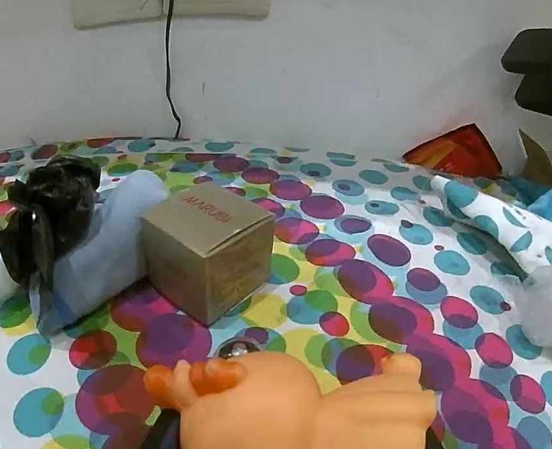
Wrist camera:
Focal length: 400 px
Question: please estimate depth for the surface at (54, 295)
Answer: 15.9 cm.

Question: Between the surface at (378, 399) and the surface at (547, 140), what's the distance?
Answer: 35.6 cm.

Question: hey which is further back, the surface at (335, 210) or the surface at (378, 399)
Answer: The surface at (335, 210).

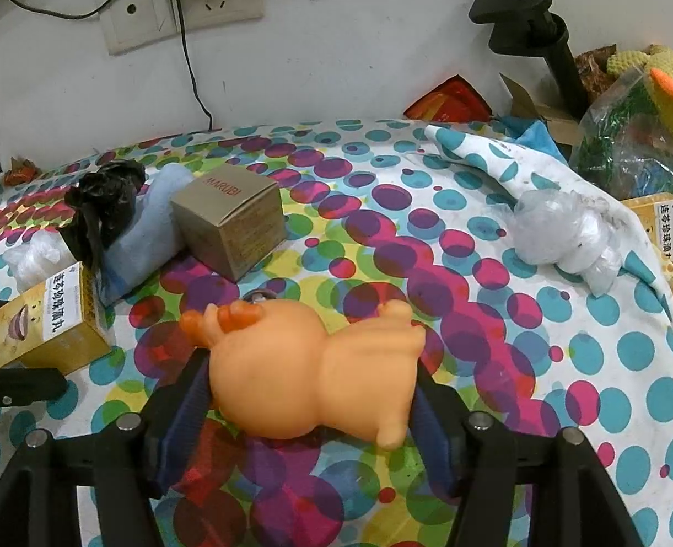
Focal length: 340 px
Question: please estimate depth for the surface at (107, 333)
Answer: 15.2 cm.

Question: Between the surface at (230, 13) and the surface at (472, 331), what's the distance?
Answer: 31.7 cm.

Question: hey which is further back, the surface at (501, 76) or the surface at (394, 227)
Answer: The surface at (501, 76).

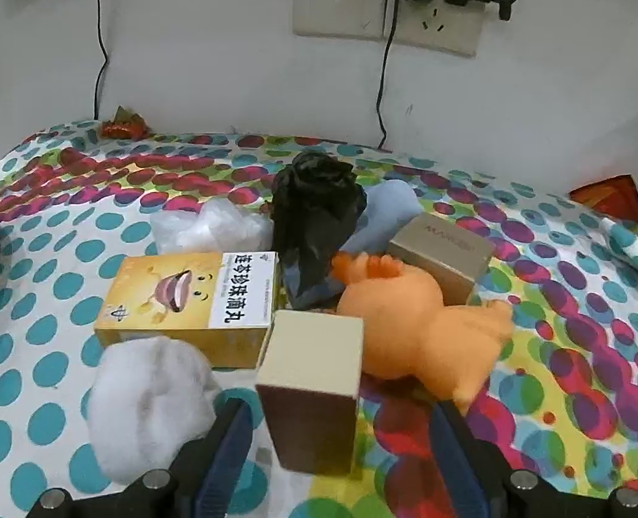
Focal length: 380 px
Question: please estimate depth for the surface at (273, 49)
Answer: 33.5 cm.

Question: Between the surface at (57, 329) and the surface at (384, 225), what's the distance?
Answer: 20.0 cm.

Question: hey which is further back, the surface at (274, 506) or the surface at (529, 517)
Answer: The surface at (274, 506).

